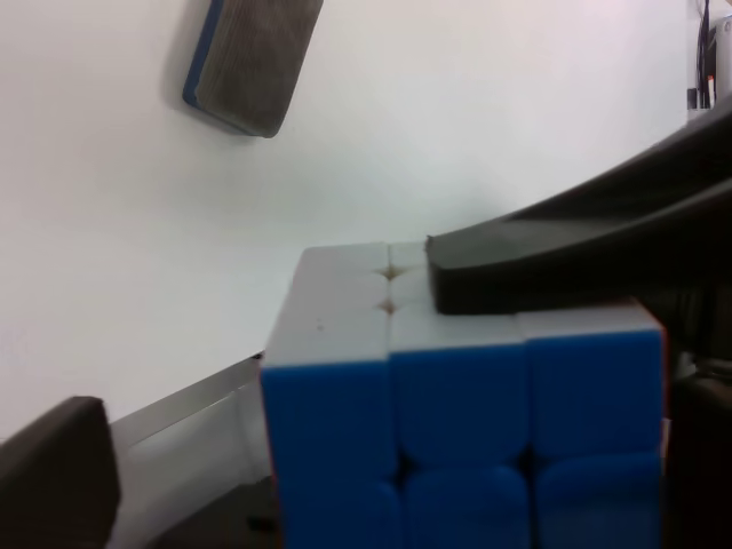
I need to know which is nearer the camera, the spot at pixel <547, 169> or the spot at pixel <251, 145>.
The spot at pixel <251, 145>

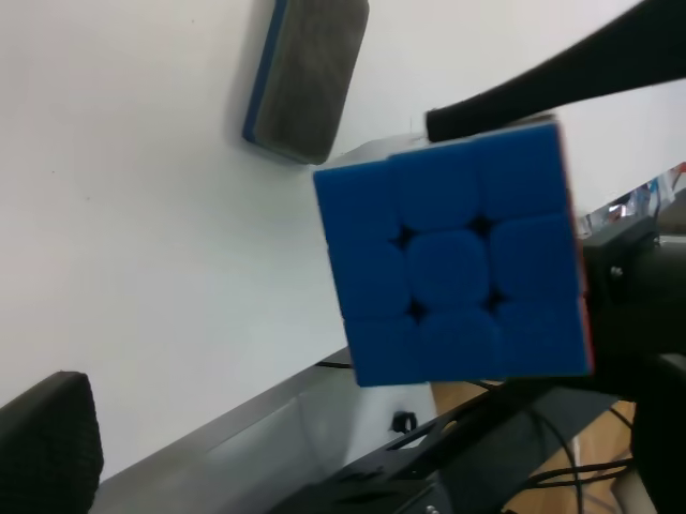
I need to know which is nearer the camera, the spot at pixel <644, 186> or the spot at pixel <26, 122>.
The spot at pixel <26, 122>

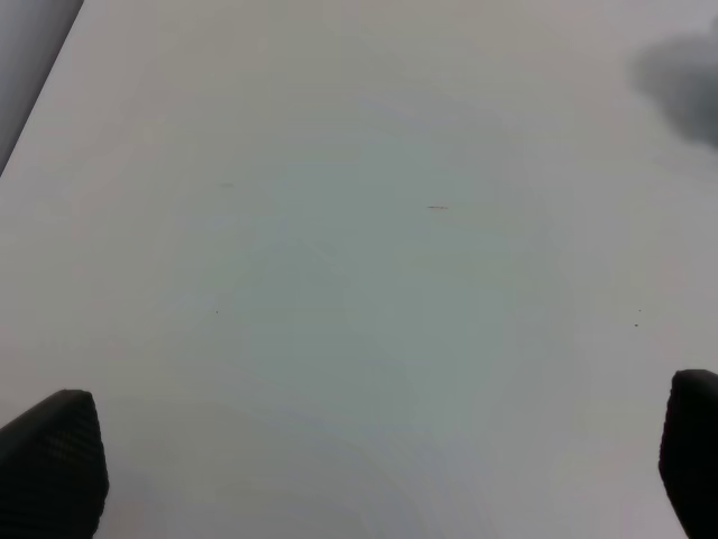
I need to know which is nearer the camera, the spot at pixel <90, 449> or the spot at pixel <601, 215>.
The spot at pixel <90, 449>

